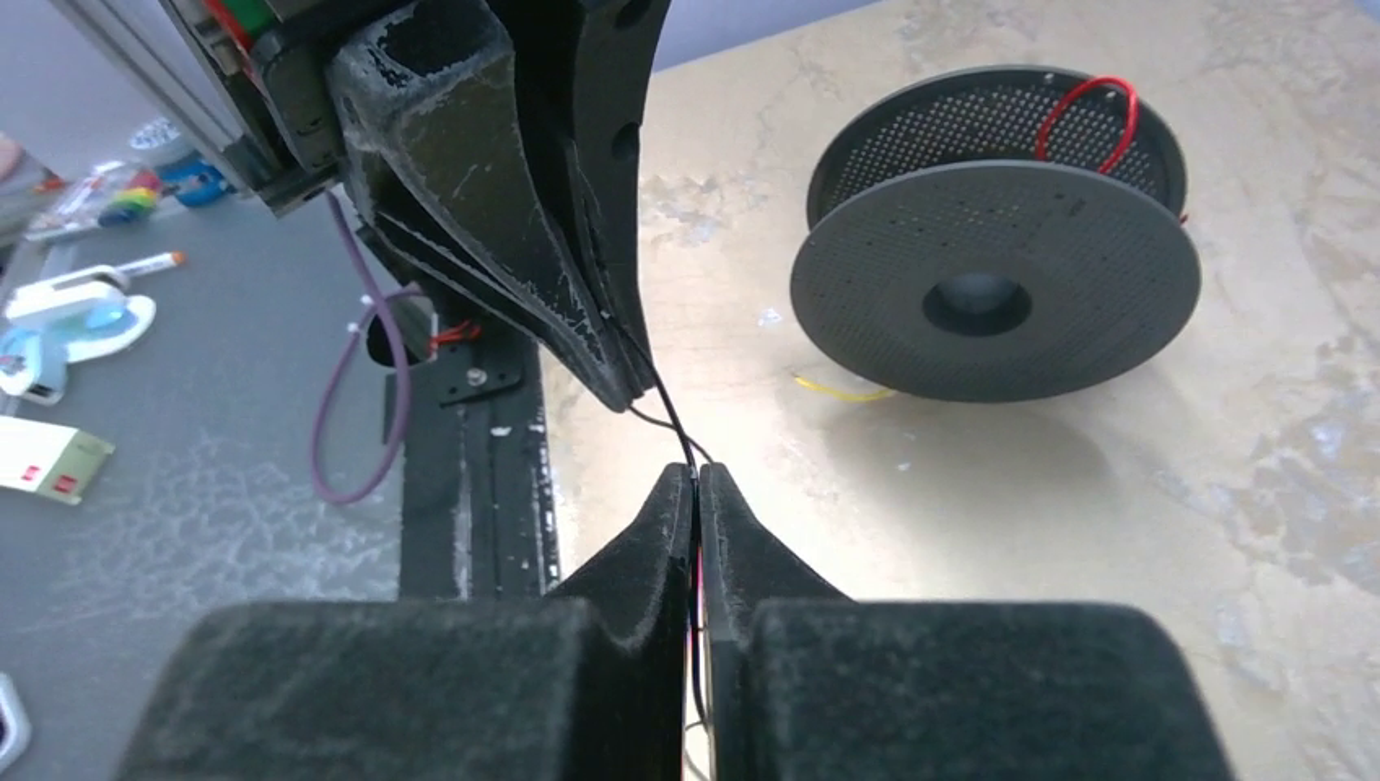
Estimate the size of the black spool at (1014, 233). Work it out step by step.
Physical span ≈ 16.4 cm
Edge pixels: (804, 244), (1179, 226)
Span in the image = √((1179 − 804)² + (244 − 226)²) = 375 px
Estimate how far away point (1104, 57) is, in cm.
58.7
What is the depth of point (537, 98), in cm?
12.0
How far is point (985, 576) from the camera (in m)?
0.401
